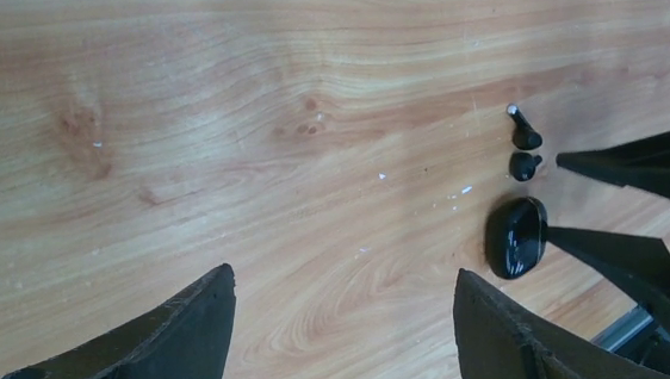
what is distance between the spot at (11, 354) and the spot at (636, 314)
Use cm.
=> 58.2 cm.
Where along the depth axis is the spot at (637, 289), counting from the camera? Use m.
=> 0.293 m.
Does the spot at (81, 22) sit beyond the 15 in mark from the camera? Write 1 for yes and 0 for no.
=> 0
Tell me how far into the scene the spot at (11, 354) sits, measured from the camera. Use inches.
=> 7.1 in.
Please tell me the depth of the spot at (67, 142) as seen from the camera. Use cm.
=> 17.5 cm.
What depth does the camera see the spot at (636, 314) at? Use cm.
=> 54.7 cm.
